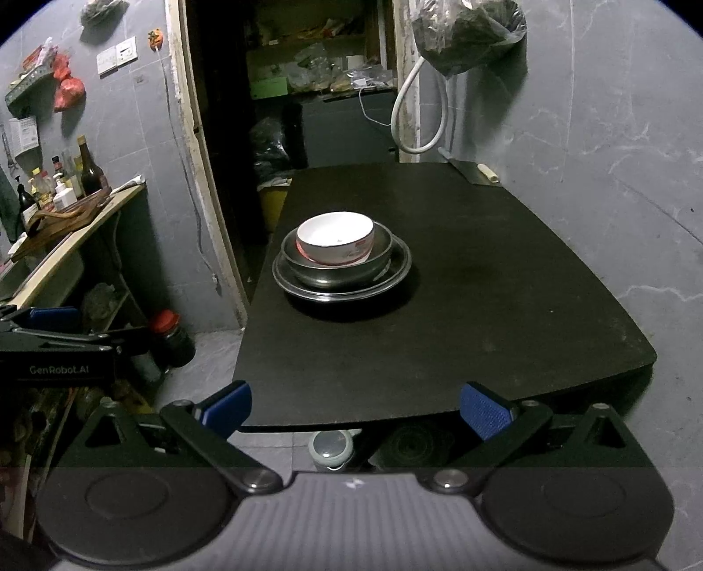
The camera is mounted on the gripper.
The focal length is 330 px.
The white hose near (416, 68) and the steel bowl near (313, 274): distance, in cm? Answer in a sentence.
The actual distance between the white hose near (416, 68) and the steel bowl near (313, 274) is close to 78.3 cm.
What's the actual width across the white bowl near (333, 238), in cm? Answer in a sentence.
The width across the white bowl near (333, 238) works out to 8.2 cm.
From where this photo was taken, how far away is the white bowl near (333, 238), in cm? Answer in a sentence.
From the viewpoint of this photo, the white bowl near (333, 238) is 33.7 cm away.
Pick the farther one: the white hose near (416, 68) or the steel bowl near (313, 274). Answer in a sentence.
Measured from the camera, the farther of the white hose near (416, 68) and the steel bowl near (313, 274) is the white hose.
